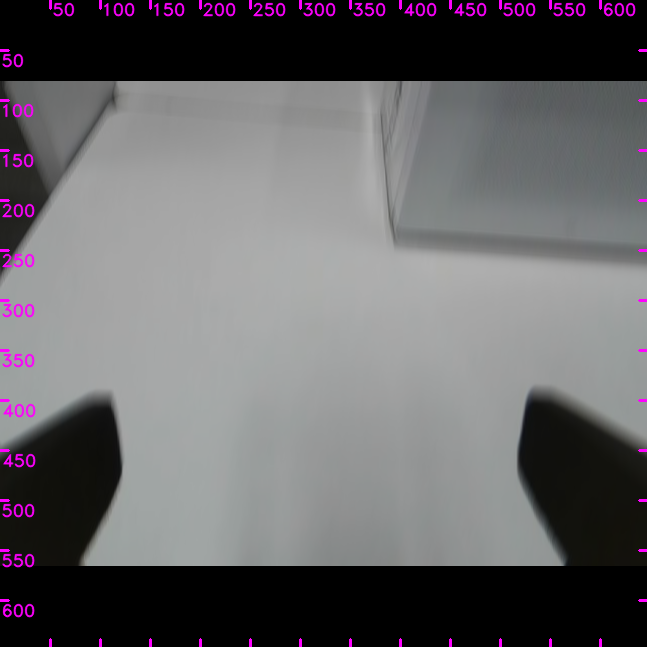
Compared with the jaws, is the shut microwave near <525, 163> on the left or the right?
right
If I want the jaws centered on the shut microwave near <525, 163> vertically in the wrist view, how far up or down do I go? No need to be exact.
up: 28mm
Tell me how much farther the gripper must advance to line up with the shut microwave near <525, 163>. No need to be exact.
360mm
